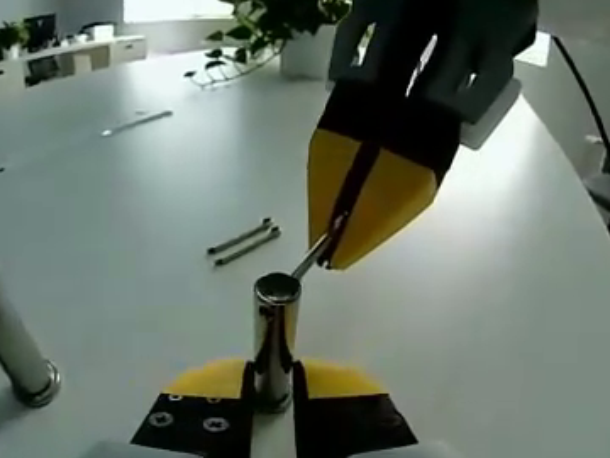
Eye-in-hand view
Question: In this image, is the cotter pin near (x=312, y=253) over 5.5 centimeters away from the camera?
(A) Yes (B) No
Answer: (A) Yes

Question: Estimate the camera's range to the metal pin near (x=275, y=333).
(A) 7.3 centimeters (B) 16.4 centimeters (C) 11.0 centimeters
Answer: (C) 11.0 centimeters

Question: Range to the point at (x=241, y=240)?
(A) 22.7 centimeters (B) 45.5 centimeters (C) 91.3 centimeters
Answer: (A) 22.7 centimeters

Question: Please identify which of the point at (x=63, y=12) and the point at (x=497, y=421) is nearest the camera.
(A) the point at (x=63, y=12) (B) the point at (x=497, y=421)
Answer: (B) the point at (x=497, y=421)

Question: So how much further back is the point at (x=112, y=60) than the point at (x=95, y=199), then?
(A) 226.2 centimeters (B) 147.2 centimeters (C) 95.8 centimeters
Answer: (A) 226.2 centimeters

